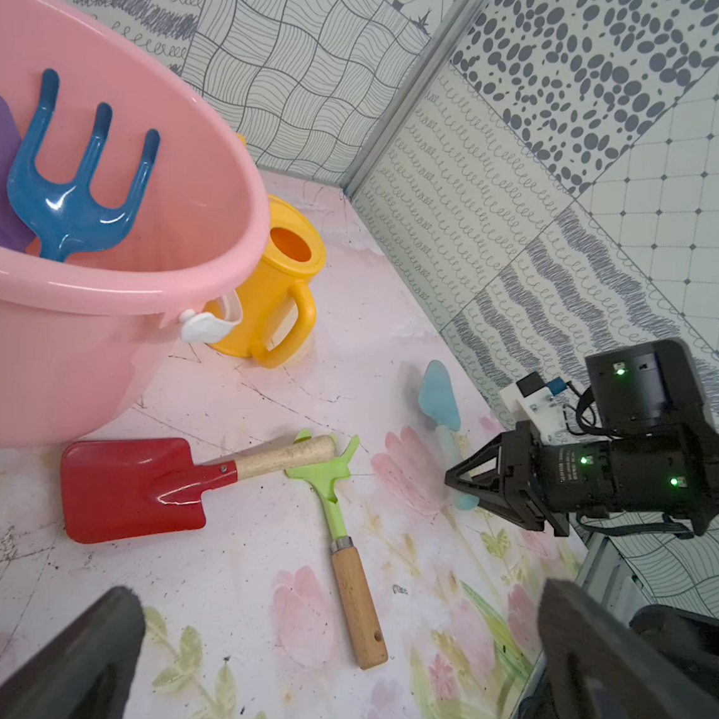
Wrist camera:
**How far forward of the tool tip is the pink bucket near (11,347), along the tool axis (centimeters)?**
Looking down the gripper's axis, the fingertips are behind the pink bucket by 10.4 centimeters.

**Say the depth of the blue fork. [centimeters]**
The distance from the camera to the blue fork is 27.2 centimeters.

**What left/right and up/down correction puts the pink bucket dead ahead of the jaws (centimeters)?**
The sideways and vertical offset from the gripper's axis to the pink bucket is 14.2 centimeters to the left and 1.3 centimeters up.

